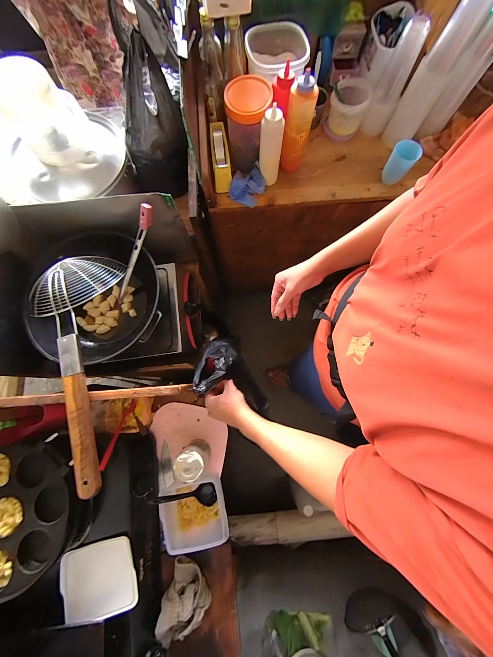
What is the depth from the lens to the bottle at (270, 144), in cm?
64.9
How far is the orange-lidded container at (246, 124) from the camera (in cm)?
67.8
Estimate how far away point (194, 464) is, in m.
0.560
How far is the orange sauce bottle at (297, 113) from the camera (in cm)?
64.0
